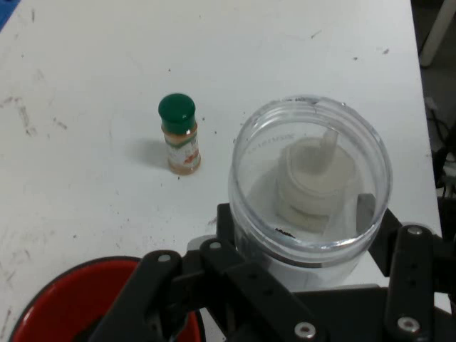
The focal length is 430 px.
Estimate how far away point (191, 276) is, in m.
0.135
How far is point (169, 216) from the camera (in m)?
0.468
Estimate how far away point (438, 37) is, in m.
1.252
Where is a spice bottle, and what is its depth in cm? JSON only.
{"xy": [176, 107], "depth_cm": 42.0}
